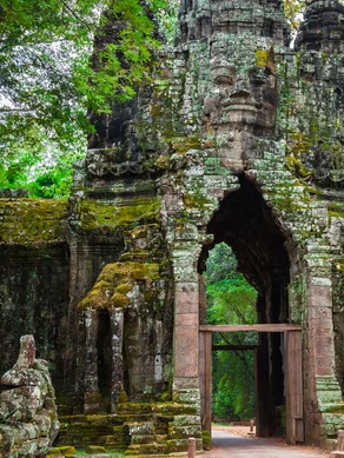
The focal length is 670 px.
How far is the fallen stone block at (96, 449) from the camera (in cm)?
1234.4
